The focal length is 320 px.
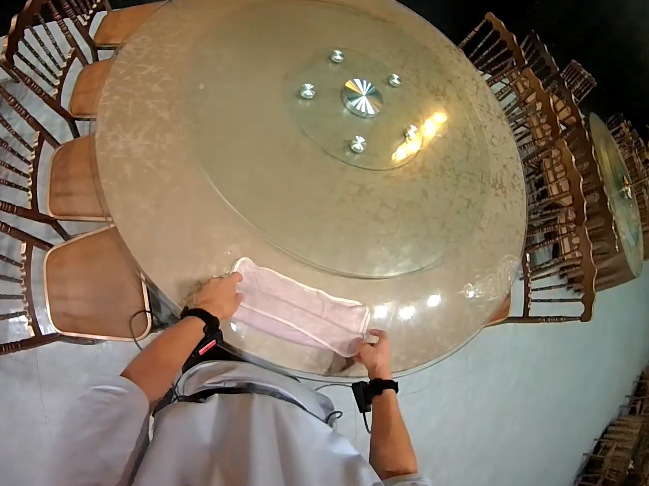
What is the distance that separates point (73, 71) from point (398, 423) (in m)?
2.251

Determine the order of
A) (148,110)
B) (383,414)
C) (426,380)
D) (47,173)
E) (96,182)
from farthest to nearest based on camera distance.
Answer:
(426,380), (47,173), (148,110), (96,182), (383,414)

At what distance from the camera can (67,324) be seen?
720 mm

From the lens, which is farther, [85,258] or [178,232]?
[85,258]

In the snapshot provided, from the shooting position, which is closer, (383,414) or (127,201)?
(383,414)

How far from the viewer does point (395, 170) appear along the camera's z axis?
90.3 centimetres

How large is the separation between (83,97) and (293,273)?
44.98 inches

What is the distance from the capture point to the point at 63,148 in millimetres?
826

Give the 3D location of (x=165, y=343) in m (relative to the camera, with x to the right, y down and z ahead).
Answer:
(-0.218, 0.147, 0.388)

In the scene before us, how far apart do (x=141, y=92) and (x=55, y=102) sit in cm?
53.1

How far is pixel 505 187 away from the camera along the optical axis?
1135 mm

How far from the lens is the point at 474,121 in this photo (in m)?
1.153

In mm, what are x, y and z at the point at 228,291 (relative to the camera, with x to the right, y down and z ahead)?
(-172, 91, 554)

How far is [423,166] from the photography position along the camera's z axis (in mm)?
956

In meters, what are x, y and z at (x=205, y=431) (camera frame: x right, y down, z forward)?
(-0.130, 0.231, 0.309)

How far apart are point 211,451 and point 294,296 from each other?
442 mm

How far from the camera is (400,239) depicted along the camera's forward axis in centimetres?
84.3

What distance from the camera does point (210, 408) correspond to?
367mm

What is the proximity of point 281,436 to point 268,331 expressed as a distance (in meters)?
0.328

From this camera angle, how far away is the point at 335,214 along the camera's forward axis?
2.585 ft

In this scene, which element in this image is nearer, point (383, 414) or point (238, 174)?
point (383, 414)

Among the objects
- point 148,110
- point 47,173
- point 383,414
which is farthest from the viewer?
point 47,173

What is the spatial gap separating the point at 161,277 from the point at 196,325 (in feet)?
0.736
